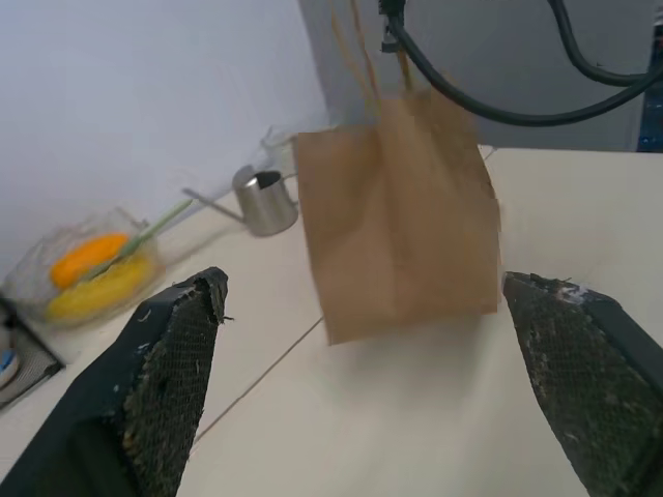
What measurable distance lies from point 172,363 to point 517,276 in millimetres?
77

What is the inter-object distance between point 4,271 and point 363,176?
54.3cm

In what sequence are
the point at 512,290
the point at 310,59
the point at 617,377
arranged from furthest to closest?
the point at 310,59 → the point at 512,290 → the point at 617,377

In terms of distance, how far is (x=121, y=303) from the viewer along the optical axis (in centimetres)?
50.3

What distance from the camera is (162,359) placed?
0.066 meters

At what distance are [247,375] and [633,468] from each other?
334 mm

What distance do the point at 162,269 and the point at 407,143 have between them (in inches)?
17.54

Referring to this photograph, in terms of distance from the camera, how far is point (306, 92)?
2.820 feet

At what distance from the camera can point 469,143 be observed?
236mm

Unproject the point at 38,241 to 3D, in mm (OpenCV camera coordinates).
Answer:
(-408, -13, 561)

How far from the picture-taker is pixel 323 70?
862 millimetres

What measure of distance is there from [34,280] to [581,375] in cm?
64.2

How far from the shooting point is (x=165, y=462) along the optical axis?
6.7 centimetres

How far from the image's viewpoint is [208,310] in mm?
91

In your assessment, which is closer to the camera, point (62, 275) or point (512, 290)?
point (512, 290)

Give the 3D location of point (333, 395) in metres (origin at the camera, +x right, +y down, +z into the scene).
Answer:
(0.001, 0.114, 0.321)

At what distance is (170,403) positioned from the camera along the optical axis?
6.9cm

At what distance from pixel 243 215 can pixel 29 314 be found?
287mm

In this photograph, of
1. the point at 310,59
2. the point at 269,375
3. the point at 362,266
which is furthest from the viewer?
the point at 310,59

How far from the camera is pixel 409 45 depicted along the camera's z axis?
0.231m

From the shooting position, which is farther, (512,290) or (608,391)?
(512,290)

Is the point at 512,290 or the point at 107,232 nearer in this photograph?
the point at 512,290

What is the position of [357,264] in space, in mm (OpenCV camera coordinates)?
(17, 8, 257)
